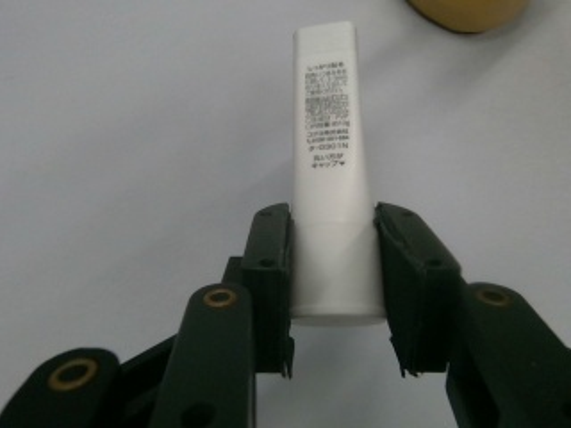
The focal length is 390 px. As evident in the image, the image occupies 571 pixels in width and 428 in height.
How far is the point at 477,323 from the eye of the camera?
0.06 metres

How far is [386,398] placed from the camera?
13.1 cm

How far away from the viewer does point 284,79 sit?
0.18 metres

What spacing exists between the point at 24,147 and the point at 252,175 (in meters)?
0.10

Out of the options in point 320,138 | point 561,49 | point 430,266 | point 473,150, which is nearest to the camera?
point 430,266

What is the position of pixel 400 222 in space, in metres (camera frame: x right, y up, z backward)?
(0.025, -0.002, -0.084)

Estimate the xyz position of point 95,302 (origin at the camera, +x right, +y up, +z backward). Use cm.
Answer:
(-6.9, -3.2, -14.1)

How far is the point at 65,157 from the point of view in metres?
0.16

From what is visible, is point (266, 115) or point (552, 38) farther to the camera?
point (552, 38)

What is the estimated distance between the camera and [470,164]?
16.9 cm

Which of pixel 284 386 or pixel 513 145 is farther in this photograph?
pixel 513 145

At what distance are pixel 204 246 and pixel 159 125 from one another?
2.39 inches

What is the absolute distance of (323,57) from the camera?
9.8 cm

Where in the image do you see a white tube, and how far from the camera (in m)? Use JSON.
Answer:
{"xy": [329, 161], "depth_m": 0.087}

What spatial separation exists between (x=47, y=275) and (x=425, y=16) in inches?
8.51

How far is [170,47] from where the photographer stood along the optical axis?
0.19 meters

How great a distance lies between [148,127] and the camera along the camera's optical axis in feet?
0.56

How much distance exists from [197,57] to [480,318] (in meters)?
0.17
